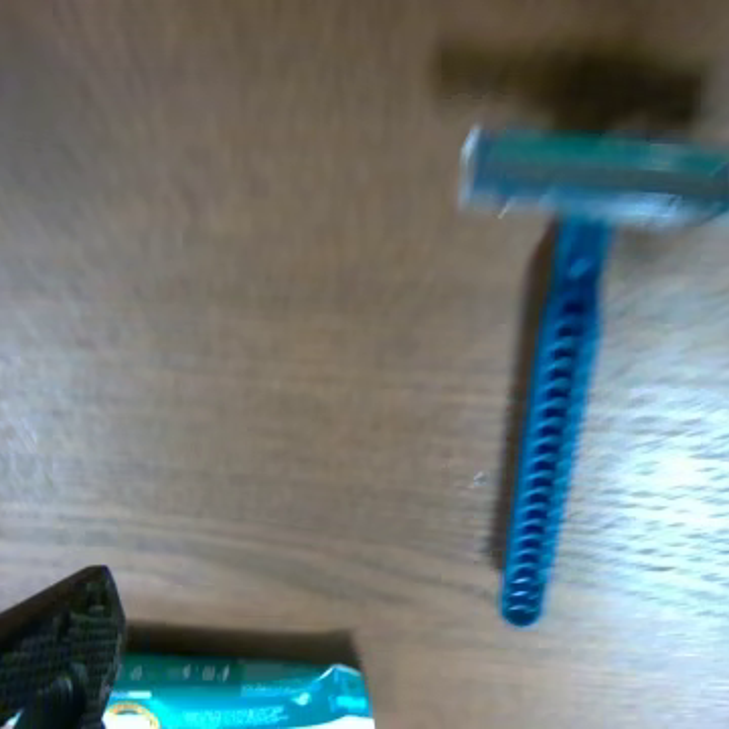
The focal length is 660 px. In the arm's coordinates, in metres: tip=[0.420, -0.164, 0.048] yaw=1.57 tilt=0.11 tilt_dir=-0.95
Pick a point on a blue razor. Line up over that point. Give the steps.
Blue razor: pixel (606, 181)
Where the gripper would land: (459, 404)
Error right in the picture ≈ 0.022 m
Error up in the picture ≈ 0.053 m
Picture right, in the arm's axes = (cos(yaw), sin(yaw)) = (cos(1.57), sin(1.57)) = (0.001, 1.000)
Picture up, in the arm's axes = (-sin(yaw), cos(yaw)) = (-1.000, 0.001)
Move = error right × picture right + error up × picture up = 0.022 × (0.001, 1.000) + 0.053 × (-1.000, 0.001) = (-0.053, 0.022) m
Target = tip + move = (0.420, -0.164) + (-0.053, 0.022) = (0.367, -0.142) m
Length of the move = √((-0.053)² + 0.022²) = 0.057 m
Already lined up (within 0.02 m)? 0.057 ≥ 0.02, so no
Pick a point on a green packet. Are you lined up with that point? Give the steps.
Green packet: pixel (179, 691)
Where the gripper would land: (459, 404)
Error right in the picture ≈ -0.078 m
Error up in the picture ≈ -0.095 m
Picture right, in the arm's axes = (cos(yaw), sin(yaw)) = (cos(1.57), sin(1.57)) = (0.001, 1.000)
Picture up, in the arm's axes = (-sin(yaw), cos(yaw)) = (-1.000, 0.001)
Move = error right × picture right + error up × picture up = -0.078 × (0.001, 1.000) + (-0.095) × (-1.000, 0.001) = (0.095, -0.078) m
Target = tip + move = (0.420, -0.164) + (0.095, -0.078) = (0.515, -0.242) m
Length of the move = √(0.095² + (-0.078)²) = 0.123 m
Lined up (within 0.02 m)? 0.123 ≥ 0.02, so no
